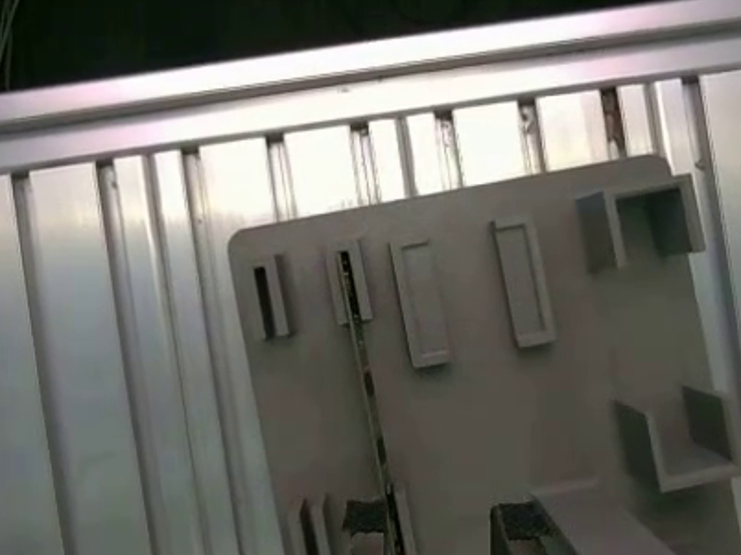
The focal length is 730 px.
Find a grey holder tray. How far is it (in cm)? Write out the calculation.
Location: (535, 343)
Opposite edges: (271, 470), (711, 388)
Size in the image = sqrt((711 - 271)**2 + (470 - 388)**2) = 448 px
Real size ~ 20.0 cm
Depth = focal length * real size / size in the image = 730 * 20.0 / 448 = 32.6 cm
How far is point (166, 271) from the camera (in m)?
0.340
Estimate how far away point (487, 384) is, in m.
0.333
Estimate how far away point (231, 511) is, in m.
0.337
